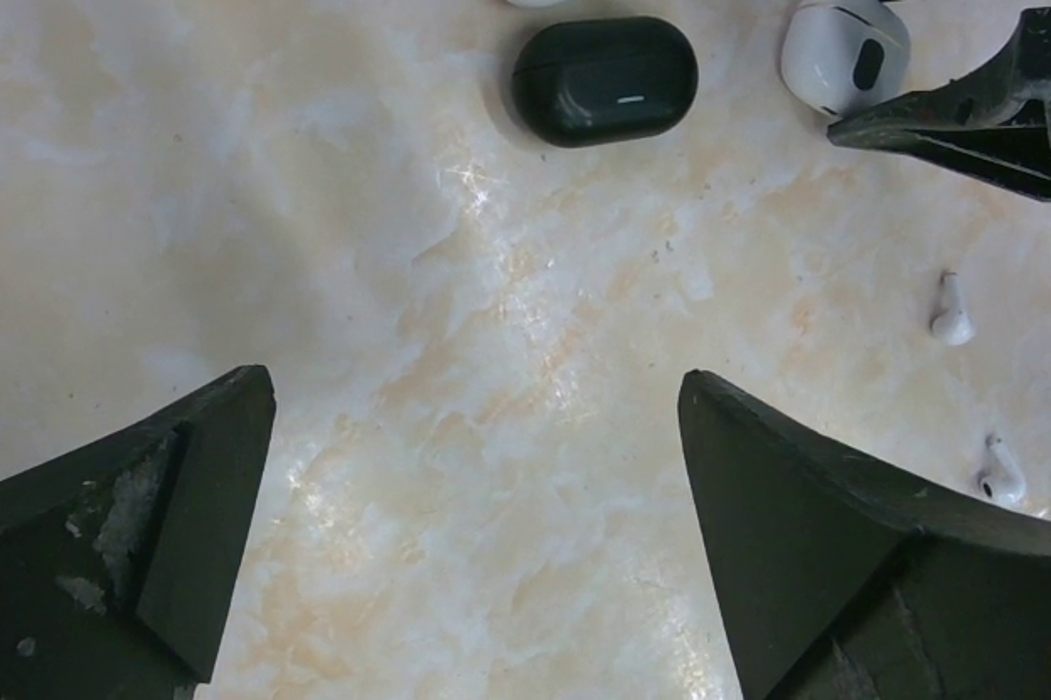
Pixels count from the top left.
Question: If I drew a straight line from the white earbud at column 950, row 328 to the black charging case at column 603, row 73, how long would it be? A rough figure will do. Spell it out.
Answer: Twenty-one centimetres

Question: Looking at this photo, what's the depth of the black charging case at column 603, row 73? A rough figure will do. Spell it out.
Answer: Twenty-three centimetres

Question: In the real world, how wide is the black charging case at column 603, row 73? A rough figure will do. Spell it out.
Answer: Four centimetres

